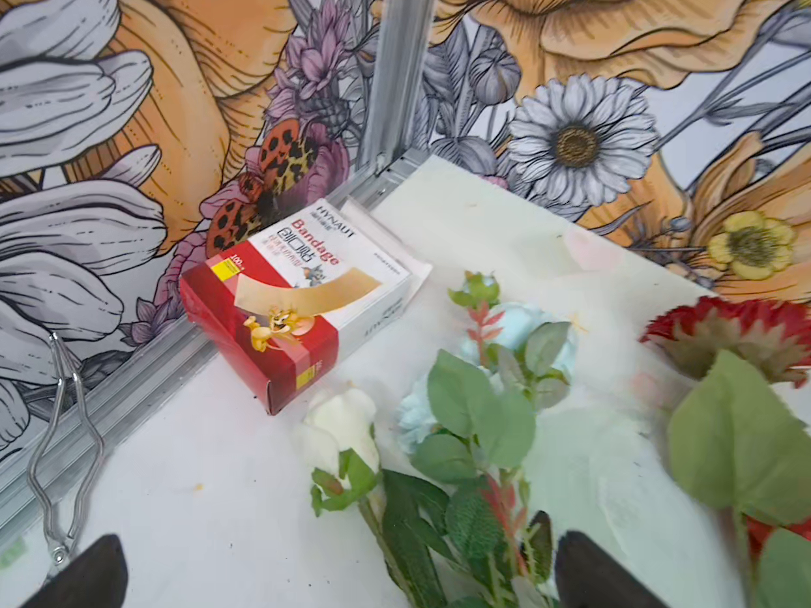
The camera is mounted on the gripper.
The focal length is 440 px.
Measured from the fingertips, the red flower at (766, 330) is 34 cm away.
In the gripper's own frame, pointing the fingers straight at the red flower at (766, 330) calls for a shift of 28 cm right and 5 cm down.
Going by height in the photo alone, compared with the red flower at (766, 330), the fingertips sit lower.
